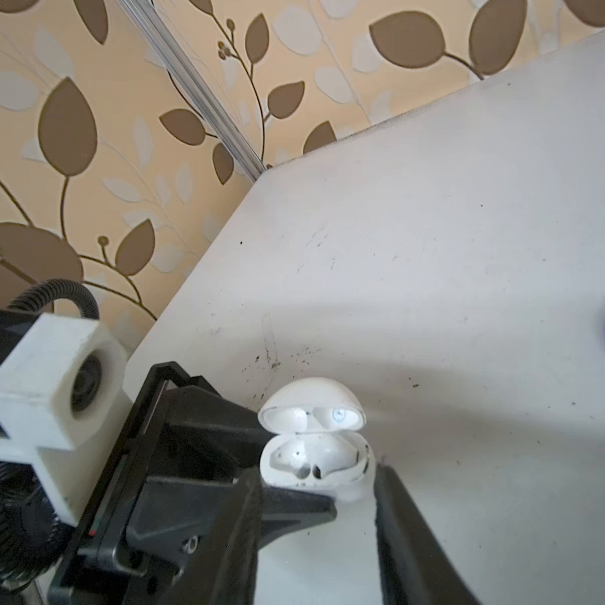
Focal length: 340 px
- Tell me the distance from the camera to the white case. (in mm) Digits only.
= 138
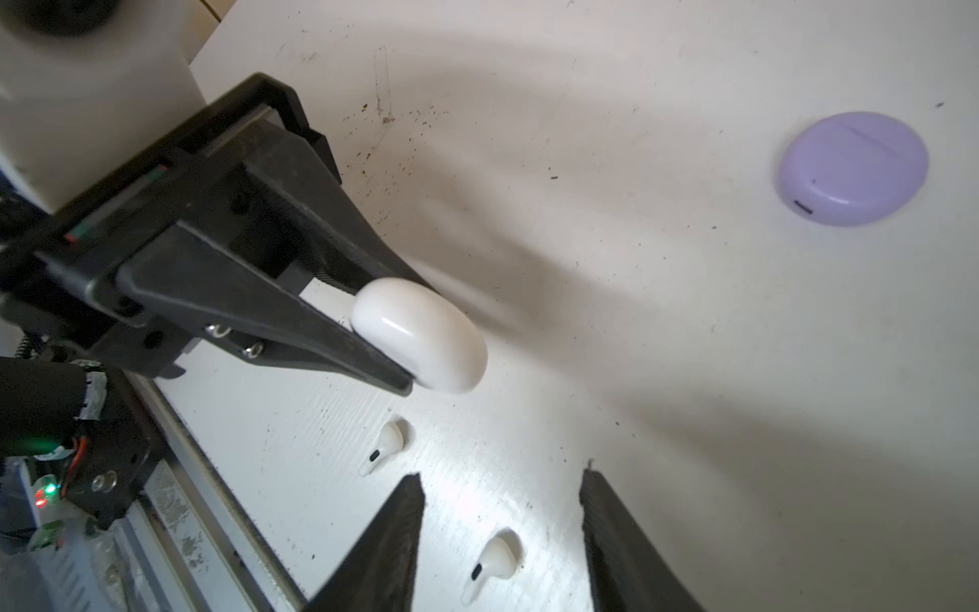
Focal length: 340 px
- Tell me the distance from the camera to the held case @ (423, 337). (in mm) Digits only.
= 99
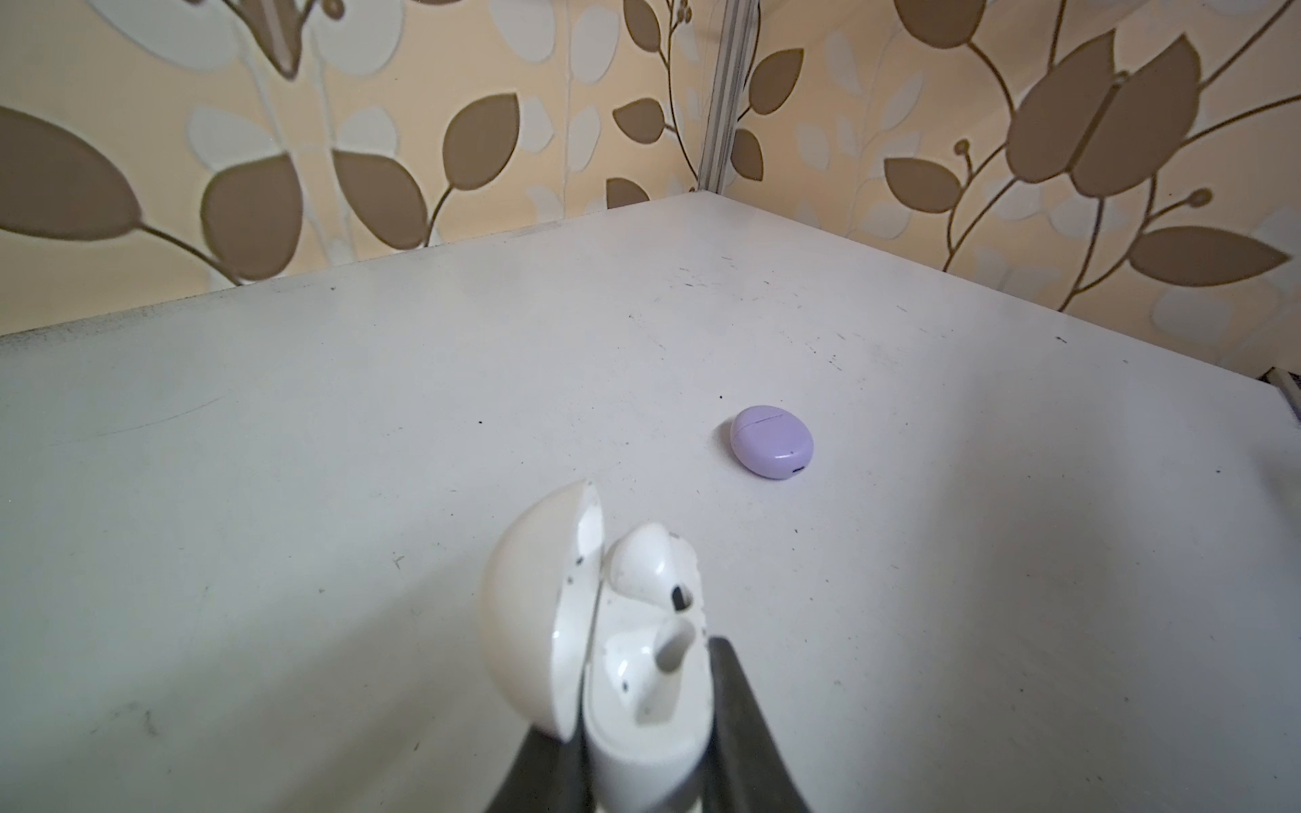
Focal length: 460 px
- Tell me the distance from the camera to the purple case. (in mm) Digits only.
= 263
